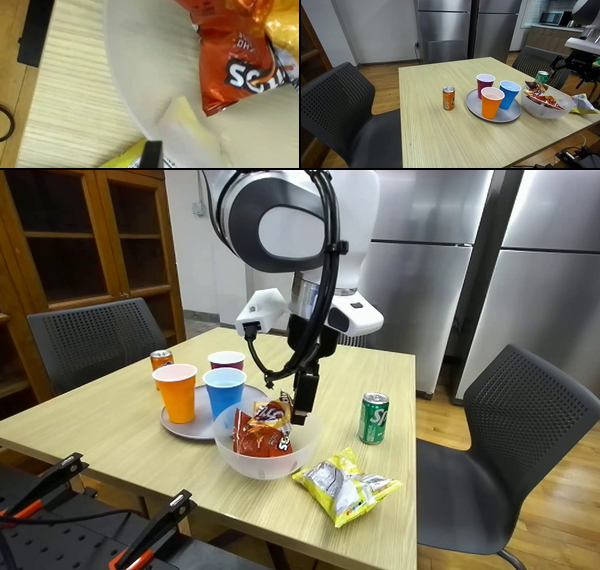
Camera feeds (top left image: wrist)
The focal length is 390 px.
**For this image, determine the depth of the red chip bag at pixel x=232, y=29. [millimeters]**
231

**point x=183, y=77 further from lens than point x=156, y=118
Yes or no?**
yes

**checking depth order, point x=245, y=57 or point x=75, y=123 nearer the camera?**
point x=245, y=57

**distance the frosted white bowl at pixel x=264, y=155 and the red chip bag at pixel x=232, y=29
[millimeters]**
100

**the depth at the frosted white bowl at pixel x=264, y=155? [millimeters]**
272

